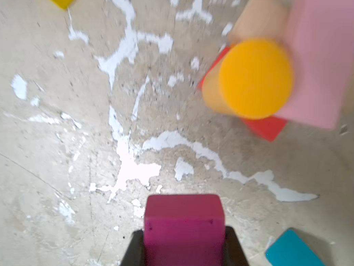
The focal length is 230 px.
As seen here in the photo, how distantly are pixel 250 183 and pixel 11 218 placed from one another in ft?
0.634

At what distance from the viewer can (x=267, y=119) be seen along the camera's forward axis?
0.149 meters

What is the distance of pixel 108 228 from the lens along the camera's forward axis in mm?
191

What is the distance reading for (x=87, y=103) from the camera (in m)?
0.180

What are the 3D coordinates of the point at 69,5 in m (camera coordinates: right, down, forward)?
(-0.082, -0.091, 0.170)

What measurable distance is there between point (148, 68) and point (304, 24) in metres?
0.109

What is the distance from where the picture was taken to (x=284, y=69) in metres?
0.087

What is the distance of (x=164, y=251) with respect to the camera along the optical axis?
0.085m

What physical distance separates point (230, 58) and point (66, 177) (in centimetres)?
15.8

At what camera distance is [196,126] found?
0.181m

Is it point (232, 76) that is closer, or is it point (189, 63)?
point (232, 76)

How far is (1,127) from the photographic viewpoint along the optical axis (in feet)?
0.600

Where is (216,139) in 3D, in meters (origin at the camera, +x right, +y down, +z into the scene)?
(0.031, 0.004, 0.182)

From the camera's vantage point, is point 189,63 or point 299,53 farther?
point 189,63

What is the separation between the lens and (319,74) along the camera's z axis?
0.103 m

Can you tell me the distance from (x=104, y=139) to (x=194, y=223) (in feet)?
0.395

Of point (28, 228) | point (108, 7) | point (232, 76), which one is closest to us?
point (232, 76)

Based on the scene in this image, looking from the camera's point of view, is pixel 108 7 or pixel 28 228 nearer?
pixel 108 7

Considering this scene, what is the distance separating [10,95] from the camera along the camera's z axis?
180 millimetres

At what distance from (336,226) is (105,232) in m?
0.184

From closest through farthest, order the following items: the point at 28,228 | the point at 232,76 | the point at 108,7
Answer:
the point at 232,76
the point at 108,7
the point at 28,228

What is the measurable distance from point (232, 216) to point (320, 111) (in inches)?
4.40

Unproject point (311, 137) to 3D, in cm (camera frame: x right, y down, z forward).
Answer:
(10.5, 0.2, 18.1)
